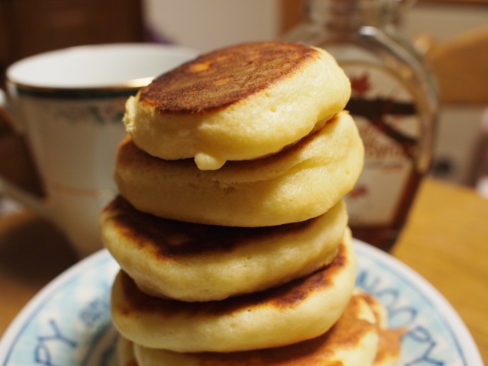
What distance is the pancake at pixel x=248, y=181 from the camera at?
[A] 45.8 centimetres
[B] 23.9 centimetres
B
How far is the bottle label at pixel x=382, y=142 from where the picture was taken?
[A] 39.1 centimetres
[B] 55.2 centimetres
A
